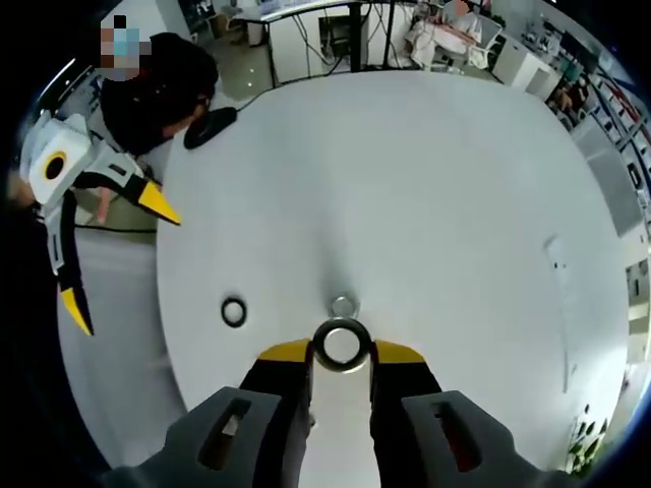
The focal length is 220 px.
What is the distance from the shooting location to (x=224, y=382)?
191 mm

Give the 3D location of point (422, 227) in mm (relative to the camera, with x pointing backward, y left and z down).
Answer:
(-234, -102, -24)

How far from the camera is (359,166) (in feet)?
0.858

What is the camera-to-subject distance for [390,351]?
0.091m

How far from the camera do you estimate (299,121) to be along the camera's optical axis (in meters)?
0.294

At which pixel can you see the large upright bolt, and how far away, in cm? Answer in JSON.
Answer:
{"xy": [343, 306], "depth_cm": 14.9}

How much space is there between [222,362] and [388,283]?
0.682 feet

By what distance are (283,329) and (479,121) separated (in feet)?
1.560

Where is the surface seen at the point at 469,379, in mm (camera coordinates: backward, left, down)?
(-177, -156, 151)

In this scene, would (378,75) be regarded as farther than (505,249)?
Yes

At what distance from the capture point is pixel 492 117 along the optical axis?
298mm

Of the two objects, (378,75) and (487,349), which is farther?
(378,75)

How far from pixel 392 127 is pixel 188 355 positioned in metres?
0.424

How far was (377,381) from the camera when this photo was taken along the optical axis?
73mm

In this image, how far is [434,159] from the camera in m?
0.262

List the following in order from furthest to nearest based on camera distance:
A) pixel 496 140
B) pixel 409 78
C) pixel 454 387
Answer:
pixel 409 78 → pixel 496 140 → pixel 454 387

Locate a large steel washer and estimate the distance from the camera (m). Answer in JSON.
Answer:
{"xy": [341, 345], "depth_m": 0.201}

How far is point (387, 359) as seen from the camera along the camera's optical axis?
8.5 centimetres

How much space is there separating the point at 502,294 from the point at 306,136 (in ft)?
1.119
